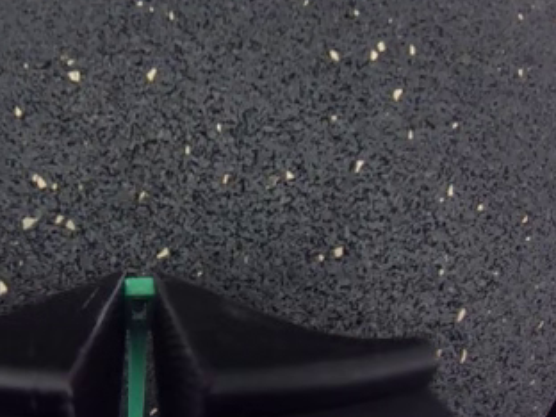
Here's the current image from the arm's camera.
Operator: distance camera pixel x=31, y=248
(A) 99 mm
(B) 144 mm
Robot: B
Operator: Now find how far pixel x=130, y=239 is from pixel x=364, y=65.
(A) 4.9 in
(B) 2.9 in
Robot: A
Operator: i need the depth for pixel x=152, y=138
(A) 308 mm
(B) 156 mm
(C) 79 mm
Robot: B
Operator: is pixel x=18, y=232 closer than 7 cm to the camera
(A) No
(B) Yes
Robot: A
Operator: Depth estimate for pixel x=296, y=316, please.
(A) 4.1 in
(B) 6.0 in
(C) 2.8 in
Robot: B
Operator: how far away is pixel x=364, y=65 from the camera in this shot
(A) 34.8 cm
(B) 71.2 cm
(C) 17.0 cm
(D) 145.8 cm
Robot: C
